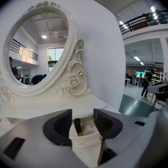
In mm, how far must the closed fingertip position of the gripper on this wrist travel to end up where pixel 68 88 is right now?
168

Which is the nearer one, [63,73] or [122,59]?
[63,73]

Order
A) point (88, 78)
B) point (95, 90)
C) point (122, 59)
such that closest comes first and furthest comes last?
point (88, 78), point (95, 90), point (122, 59)

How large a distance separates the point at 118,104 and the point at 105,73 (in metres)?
0.532

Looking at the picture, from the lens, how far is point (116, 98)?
536mm

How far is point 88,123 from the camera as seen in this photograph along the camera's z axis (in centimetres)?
19.4

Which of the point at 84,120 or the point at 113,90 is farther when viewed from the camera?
the point at 113,90

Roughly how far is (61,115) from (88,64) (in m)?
0.327

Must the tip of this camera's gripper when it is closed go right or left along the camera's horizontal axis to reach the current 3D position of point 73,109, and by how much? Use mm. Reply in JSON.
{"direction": "left", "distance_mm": 46}

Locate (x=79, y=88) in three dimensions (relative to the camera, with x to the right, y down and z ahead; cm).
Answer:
(-2.7, 2.6, 28.0)

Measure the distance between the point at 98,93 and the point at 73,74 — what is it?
27.4 centimetres

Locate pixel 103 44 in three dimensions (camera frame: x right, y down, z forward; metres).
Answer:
(0.171, -0.334, 0.341)

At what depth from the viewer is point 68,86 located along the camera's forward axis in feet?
0.818

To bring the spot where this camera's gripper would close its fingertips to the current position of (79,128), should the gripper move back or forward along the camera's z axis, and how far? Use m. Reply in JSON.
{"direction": "forward", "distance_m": 0.029}

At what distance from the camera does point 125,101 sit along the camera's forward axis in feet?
5.034

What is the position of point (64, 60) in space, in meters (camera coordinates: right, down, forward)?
(-0.091, -0.107, 0.206)

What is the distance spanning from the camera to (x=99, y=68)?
36.7 cm

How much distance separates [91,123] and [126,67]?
543.1 cm

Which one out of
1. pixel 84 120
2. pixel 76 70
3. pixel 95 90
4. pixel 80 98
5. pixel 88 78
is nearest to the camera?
pixel 84 120

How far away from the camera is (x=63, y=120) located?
0.060 m

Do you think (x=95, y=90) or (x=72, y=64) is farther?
(x=95, y=90)

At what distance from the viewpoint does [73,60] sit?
0.231m

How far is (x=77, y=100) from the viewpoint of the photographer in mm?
264

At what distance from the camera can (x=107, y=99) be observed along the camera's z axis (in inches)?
18.14

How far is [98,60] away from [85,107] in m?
0.338

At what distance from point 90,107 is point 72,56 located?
25.4 centimetres

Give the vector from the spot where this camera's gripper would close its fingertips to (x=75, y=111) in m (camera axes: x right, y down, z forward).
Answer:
(-0.040, 0.053, 0.069)
